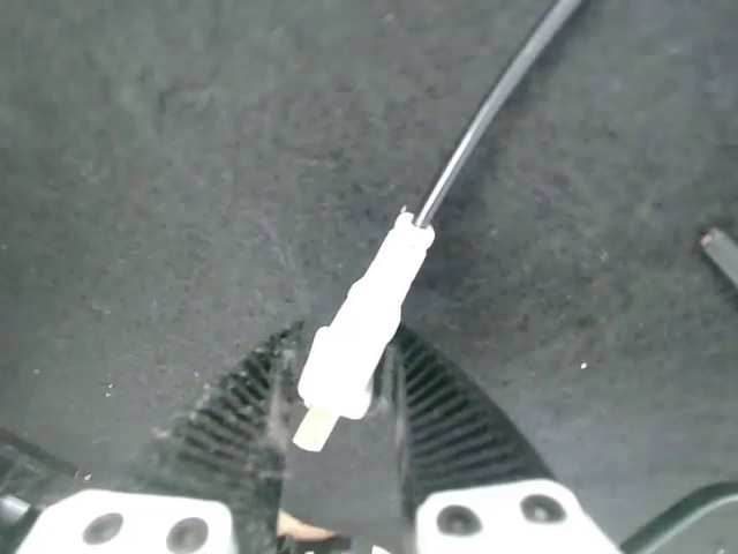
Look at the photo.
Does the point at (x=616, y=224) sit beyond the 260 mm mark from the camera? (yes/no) No.
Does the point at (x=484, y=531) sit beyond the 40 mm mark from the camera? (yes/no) Yes.
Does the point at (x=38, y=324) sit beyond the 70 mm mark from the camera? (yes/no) Yes.
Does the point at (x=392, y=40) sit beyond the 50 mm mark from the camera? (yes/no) Yes.
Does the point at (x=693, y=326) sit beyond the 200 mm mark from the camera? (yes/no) No.
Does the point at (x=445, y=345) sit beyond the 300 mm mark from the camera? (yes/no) No.
